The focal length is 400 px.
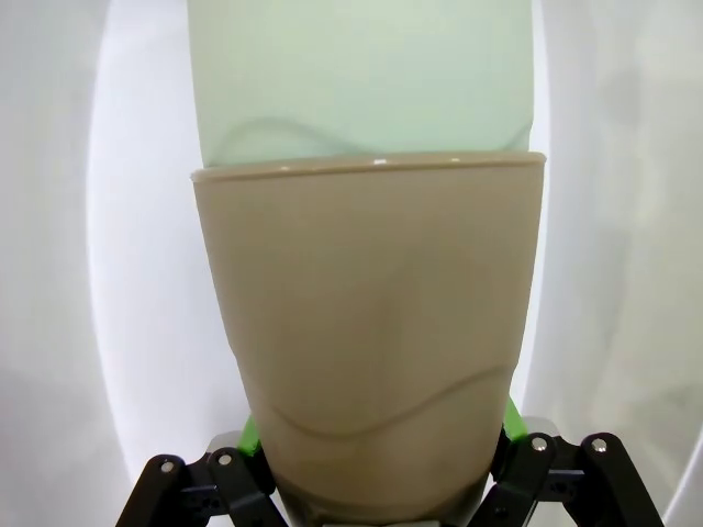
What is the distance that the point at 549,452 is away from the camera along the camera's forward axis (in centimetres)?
8.6

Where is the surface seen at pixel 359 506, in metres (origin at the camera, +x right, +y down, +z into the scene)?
(0.002, 0.059, 0.087)

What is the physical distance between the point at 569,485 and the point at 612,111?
0.852ft

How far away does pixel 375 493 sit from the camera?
84 mm

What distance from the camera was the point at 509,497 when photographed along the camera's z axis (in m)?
0.07

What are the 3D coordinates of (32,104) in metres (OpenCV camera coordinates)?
(-0.201, -0.104, 0.175)

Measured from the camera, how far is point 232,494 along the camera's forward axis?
82mm

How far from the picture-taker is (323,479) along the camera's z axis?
0.09 metres

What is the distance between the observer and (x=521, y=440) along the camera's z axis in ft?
0.31

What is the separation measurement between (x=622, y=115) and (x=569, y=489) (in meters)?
0.26

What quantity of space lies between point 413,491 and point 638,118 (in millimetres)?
276

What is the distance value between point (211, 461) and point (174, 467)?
0.01m

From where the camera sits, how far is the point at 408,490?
84mm

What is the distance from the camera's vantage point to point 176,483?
83mm

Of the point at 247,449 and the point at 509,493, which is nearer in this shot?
the point at 509,493
